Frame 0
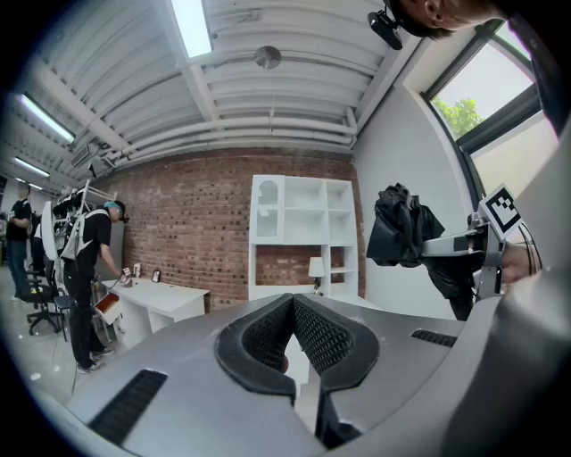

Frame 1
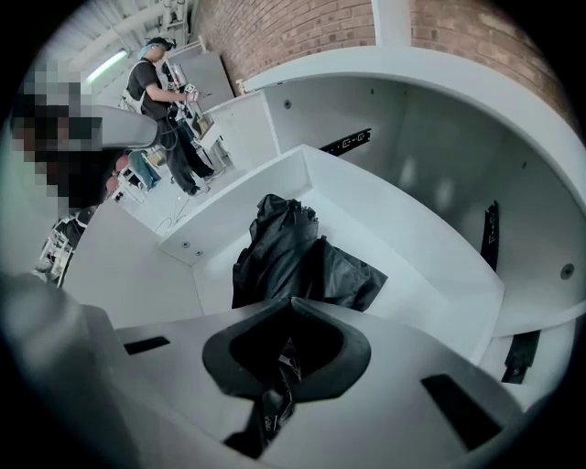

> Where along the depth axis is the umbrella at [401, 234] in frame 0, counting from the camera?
The camera is separated from the umbrella at [401, 234] in frame 0 by 19 cm.
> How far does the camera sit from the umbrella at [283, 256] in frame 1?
The distance from the camera to the umbrella at [283, 256] in frame 1 comes out to 13 cm.
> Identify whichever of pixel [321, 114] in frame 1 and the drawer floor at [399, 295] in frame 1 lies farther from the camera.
From the camera's viewpoint, the farther of pixel [321, 114] in frame 1 and the drawer floor at [399, 295] in frame 1 is pixel [321, 114] in frame 1.
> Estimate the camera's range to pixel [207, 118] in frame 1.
The estimated depth of pixel [207, 118] in frame 1 from the camera is 114 cm.
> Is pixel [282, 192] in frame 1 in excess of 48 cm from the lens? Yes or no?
no
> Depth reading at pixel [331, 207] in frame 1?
From the lens, pixel [331, 207] in frame 1 is about 23 cm away.
